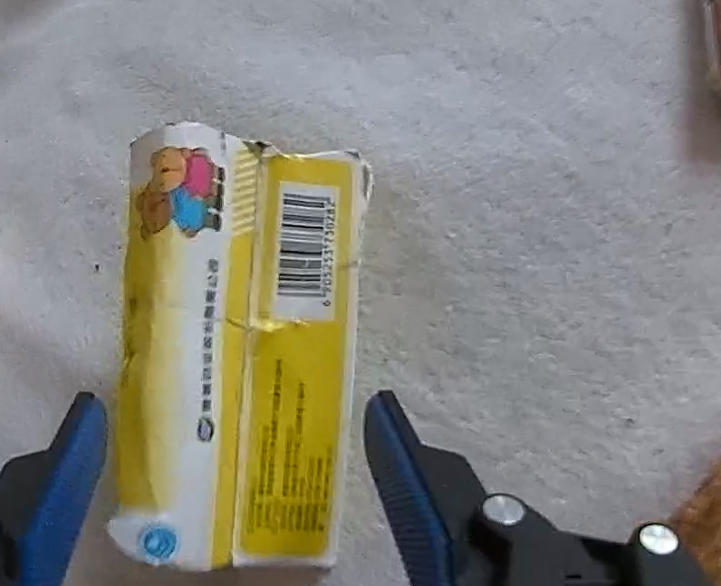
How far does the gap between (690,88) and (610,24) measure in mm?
35

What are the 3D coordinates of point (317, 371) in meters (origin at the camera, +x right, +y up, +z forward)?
(-0.010, -0.019, 0.136)

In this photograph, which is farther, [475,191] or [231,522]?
[475,191]

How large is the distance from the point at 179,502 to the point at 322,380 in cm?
4.6

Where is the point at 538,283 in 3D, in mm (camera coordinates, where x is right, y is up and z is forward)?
(53, 2, 160)

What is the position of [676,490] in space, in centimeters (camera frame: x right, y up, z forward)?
(9.5, -5.7, 13.7)

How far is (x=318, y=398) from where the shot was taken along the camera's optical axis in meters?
0.136

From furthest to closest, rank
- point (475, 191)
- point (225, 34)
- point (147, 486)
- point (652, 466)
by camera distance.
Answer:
point (225, 34) > point (475, 191) > point (652, 466) > point (147, 486)

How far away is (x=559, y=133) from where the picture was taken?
0.540 ft

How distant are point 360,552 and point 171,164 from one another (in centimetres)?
12.4

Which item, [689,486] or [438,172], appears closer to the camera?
[689,486]

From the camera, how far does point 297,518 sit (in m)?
0.135

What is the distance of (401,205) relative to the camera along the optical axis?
0.175 meters

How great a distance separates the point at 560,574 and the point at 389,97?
15.6cm

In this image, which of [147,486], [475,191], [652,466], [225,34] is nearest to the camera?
[147,486]

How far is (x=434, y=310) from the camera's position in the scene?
0.548ft

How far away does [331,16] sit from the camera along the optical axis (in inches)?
7.66

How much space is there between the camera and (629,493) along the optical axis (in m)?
0.141

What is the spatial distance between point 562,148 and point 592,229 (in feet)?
0.089

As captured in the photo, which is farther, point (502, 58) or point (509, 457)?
point (502, 58)

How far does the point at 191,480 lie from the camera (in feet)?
0.398

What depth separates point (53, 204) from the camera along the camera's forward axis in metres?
0.217

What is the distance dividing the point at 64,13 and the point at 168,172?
8.25 inches
